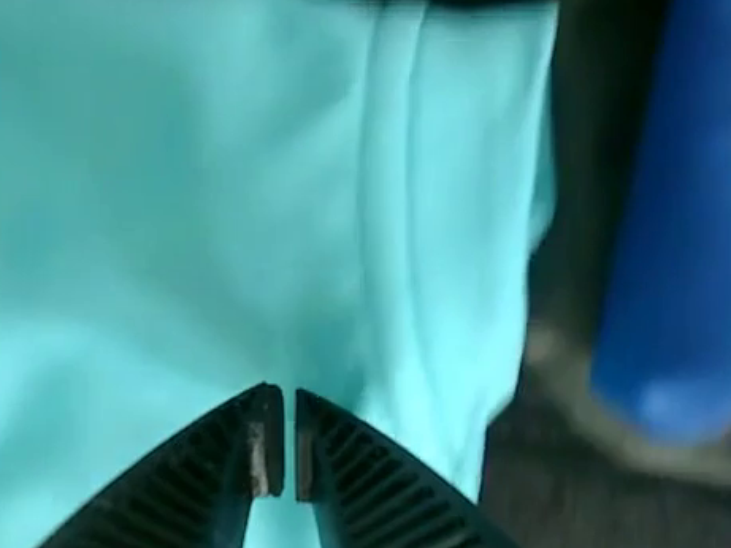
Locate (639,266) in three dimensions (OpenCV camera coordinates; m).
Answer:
(0.045, -0.001, 0.123)

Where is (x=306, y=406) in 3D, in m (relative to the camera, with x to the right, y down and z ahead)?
(-0.010, 0.023, 0.122)

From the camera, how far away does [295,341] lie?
0.478ft

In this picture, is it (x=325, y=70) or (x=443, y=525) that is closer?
(x=443, y=525)

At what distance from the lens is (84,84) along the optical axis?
0.136 meters

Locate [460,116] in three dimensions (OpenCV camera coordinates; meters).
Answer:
(0.018, -0.030, 0.141)

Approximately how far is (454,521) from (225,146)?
82 millimetres

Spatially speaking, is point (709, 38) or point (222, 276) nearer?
point (709, 38)

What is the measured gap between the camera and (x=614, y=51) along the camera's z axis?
0.484 ft

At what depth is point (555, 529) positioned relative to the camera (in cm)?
17.1

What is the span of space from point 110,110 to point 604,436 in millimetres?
127

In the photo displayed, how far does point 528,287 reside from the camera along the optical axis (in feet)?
0.505

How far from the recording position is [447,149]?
142mm

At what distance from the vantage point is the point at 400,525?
0.093 metres

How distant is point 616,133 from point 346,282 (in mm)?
62

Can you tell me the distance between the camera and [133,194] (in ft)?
0.460

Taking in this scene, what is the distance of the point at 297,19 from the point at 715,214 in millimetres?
80

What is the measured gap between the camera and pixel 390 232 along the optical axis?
14.1cm

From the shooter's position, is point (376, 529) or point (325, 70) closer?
point (376, 529)

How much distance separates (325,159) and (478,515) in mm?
74

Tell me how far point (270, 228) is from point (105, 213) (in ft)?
0.108
